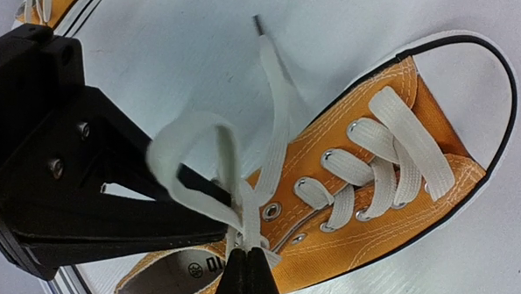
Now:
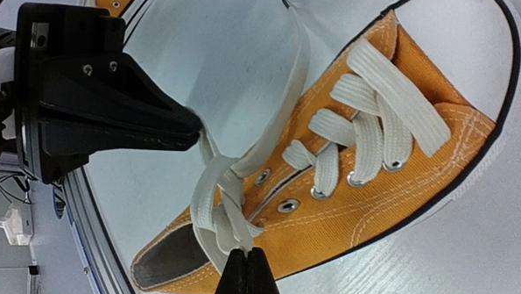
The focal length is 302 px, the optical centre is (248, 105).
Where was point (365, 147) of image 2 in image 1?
[382, 191]
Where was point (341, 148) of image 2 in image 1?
[355, 189]
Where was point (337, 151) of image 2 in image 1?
[353, 192]
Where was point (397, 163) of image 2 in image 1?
[403, 203]
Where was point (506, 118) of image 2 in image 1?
[494, 167]
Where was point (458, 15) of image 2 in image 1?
[472, 75]
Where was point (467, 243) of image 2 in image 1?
[441, 261]
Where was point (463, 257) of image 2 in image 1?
[437, 273]
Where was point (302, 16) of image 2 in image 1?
[296, 31]
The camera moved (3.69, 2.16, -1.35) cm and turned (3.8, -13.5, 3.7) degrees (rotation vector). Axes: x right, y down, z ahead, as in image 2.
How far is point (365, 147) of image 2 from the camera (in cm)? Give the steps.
Same point in image 1: (382, 191)
Lens distortion: too large to triangulate
Estimated depth ~ 10.8 cm
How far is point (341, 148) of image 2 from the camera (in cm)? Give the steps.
Same point in image 1: (355, 189)
Lens distortion: too large to triangulate
Estimated depth ~ 11.7 cm
